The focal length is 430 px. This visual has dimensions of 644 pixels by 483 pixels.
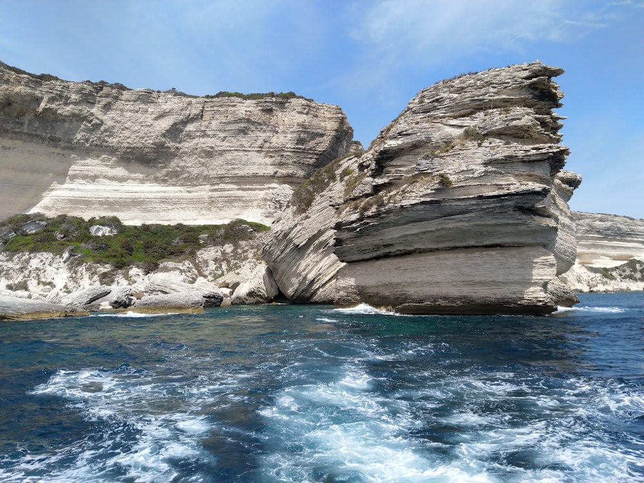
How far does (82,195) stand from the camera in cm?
4488

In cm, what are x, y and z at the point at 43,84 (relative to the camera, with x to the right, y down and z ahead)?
(-2884, -1631, 4403)

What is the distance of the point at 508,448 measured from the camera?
17.5 feet

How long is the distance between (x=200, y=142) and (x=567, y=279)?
154ft

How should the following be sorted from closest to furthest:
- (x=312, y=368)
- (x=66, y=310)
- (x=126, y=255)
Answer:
(x=312, y=368)
(x=66, y=310)
(x=126, y=255)

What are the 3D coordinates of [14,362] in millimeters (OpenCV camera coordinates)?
(-8176, 3211, 11305)

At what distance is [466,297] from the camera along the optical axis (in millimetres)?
18172

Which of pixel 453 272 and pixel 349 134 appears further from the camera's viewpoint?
pixel 349 134

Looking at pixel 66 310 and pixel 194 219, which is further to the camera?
pixel 194 219

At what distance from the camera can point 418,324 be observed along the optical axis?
16.0 meters

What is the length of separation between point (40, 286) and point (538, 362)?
35.8 metres

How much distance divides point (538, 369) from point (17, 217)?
1857 inches

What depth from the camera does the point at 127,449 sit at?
18.5 feet

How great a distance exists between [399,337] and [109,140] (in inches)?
1736

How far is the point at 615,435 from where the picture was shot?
5.64m

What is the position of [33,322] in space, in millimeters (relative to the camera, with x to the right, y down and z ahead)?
(-14509, 4069, 21406)

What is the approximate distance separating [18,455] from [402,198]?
1574cm

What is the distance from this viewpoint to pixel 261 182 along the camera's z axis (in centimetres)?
4838

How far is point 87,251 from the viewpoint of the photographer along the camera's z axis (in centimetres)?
3691

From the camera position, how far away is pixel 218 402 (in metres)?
7.42

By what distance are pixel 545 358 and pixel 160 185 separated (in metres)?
45.5

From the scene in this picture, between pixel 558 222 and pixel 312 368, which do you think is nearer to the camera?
pixel 312 368

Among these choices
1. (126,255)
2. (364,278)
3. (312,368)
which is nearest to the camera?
(312,368)
